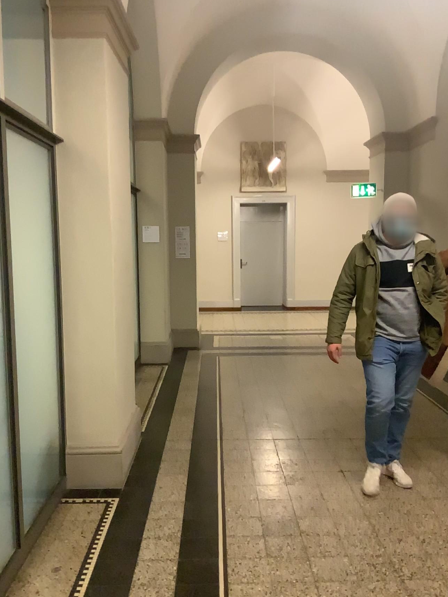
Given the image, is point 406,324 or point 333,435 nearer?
point 406,324

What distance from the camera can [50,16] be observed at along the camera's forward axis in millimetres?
3281

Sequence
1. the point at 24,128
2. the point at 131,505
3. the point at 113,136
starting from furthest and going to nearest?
1. the point at 113,136
2. the point at 131,505
3. the point at 24,128

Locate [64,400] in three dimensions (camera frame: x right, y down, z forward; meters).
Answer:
(-1.02, 0.65, 3.56)

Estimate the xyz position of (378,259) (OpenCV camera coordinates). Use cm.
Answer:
(95, -24, 341)

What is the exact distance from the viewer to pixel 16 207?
2.98 metres

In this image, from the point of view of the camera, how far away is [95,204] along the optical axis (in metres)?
3.52

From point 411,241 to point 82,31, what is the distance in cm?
239

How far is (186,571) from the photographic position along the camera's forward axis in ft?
8.76

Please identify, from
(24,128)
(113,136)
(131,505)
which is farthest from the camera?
(113,136)

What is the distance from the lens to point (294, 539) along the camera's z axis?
2932mm

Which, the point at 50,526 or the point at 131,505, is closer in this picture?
the point at 50,526

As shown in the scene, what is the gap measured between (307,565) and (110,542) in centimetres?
102

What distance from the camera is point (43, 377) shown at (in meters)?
3.33

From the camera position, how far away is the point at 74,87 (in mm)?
3363

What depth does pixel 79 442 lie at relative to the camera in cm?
358

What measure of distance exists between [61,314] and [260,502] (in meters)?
1.66

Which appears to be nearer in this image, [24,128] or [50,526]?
[24,128]

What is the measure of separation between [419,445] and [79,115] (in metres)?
3.38

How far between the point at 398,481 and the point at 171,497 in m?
1.45

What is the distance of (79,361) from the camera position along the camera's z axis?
353 cm

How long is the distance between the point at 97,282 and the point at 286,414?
2245mm

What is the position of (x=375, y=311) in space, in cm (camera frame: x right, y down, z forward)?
(94, 8, 344)
